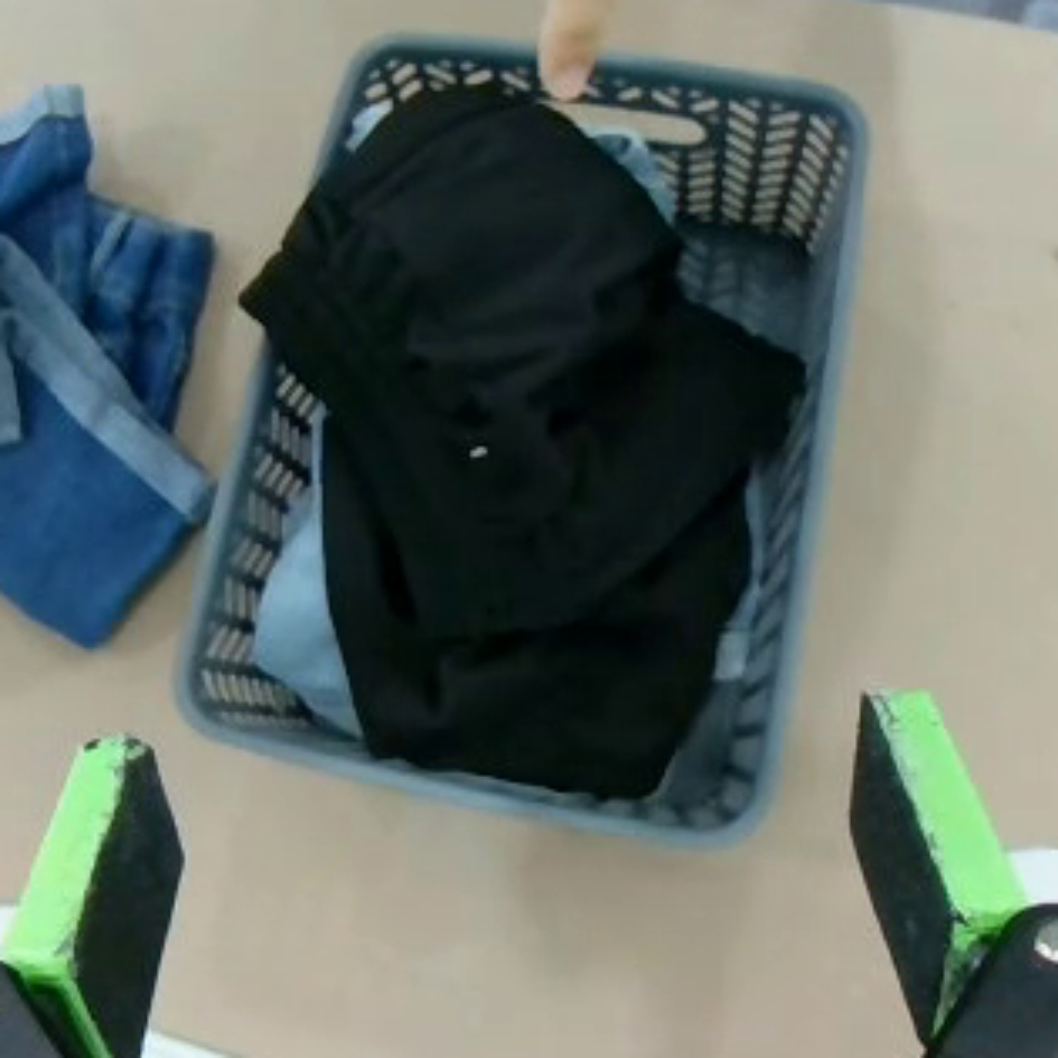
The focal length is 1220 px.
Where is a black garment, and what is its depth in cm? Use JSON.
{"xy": [475, 297], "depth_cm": 41.1}
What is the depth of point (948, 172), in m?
0.601
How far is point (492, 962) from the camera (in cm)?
51.0
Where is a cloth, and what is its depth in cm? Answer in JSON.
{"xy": [11, 314], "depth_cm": 56.5}
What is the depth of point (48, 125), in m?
0.592
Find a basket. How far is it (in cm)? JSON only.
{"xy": [764, 172], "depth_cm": 54.3}
